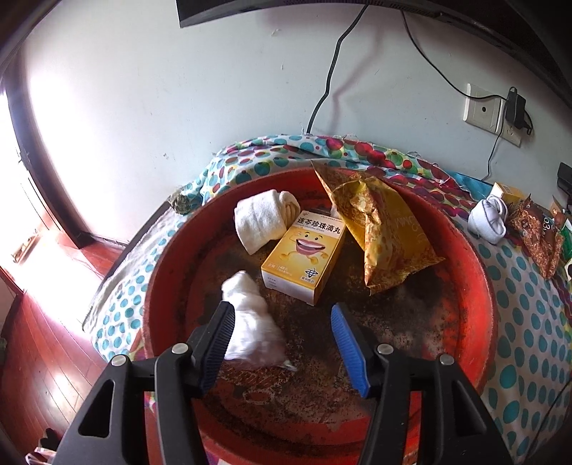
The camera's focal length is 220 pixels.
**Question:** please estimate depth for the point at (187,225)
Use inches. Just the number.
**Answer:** 8.8

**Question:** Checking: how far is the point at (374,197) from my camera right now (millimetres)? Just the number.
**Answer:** 179

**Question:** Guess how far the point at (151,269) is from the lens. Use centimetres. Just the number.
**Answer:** 43.8

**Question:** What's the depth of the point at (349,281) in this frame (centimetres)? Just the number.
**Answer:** 20.2

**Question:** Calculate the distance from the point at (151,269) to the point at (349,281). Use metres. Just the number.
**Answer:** 0.433

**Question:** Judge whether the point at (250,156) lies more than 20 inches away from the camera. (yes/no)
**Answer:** No.

